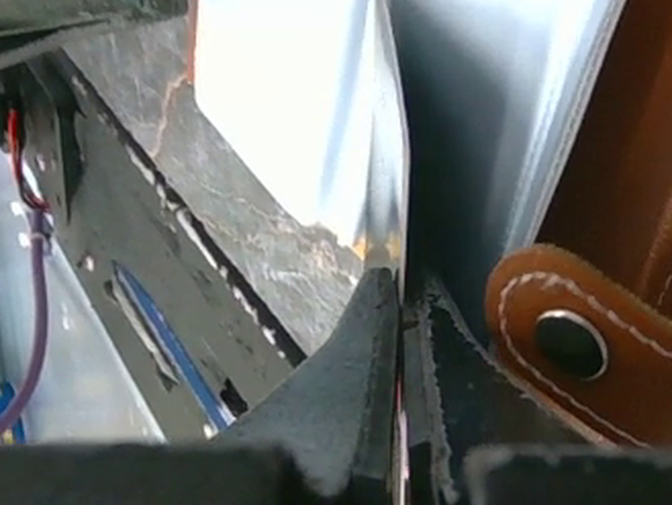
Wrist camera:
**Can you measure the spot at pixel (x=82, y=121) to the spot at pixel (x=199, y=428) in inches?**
5.9 inches

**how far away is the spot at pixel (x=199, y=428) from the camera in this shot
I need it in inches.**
13.0 inches

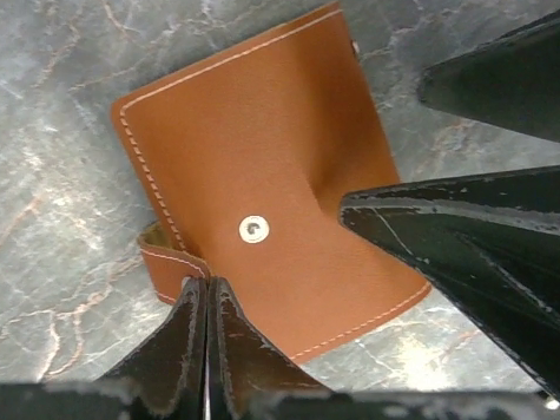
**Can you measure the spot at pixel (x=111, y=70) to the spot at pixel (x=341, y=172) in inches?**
3.2 inches

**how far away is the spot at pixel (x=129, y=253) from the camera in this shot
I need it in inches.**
6.9 inches

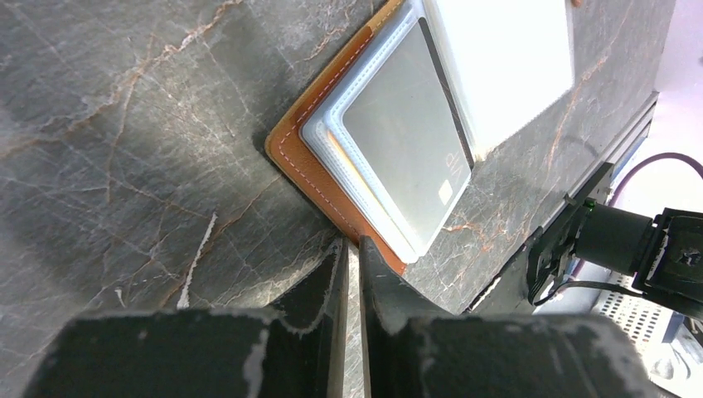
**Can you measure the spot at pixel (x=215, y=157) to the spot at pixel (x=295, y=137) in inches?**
1.0 inches

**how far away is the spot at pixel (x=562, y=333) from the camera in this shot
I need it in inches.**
1.3 inches

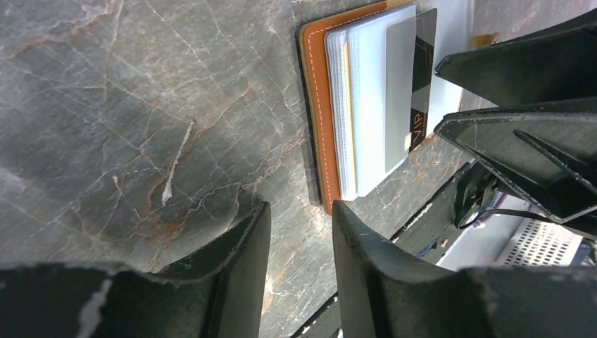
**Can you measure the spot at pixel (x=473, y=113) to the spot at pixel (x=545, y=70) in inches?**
2.9 inches

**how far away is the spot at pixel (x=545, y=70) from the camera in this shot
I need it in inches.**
7.2 inches

